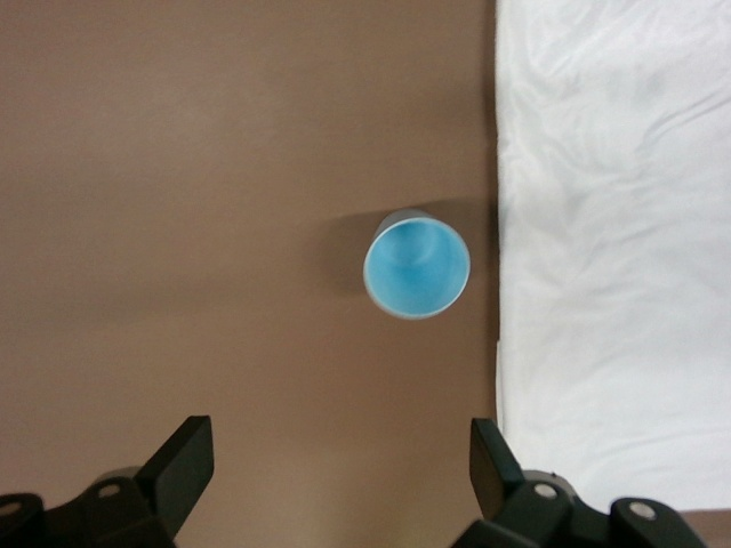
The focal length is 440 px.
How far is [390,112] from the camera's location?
362 millimetres

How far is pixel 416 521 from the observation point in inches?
20.59

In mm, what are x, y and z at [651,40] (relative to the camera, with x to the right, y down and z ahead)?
(217, -184, 338)

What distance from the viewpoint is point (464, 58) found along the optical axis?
34.8 centimetres

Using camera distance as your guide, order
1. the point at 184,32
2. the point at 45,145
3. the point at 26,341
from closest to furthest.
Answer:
the point at 184,32, the point at 45,145, the point at 26,341

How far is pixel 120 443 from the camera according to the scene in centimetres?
48.0

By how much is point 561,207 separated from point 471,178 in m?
0.082

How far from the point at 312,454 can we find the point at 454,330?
0.212 metres

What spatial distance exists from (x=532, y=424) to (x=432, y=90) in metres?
0.340

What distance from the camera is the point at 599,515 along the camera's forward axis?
0.341 feet

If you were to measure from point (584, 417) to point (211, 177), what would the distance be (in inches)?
16.99

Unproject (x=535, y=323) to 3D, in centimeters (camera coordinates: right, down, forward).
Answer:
(15.8, 4.2, 42.0)

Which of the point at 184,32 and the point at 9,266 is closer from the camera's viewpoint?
the point at 184,32

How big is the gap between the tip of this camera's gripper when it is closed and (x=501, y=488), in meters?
0.068

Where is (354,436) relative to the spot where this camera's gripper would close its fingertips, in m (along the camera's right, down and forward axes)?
(-0.005, 0.109, 0.314)

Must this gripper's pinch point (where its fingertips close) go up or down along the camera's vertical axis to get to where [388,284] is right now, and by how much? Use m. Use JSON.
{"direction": "up", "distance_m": 0.057}

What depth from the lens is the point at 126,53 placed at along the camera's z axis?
346mm

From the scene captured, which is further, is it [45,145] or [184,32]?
[45,145]

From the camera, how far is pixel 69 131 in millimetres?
366

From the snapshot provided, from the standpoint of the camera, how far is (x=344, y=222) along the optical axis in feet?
1.294

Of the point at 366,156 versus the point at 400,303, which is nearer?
the point at 400,303

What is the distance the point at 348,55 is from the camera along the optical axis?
13.65 inches

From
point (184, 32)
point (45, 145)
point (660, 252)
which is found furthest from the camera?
point (660, 252)

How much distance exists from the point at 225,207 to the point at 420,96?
7.52 inches

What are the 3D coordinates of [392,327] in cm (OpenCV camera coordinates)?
(2.3, 4.7, 43.2)

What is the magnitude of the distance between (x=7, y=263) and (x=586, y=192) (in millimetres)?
526

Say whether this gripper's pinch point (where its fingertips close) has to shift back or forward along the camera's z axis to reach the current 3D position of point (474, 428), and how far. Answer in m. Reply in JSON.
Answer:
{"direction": "back", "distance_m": 0.021}
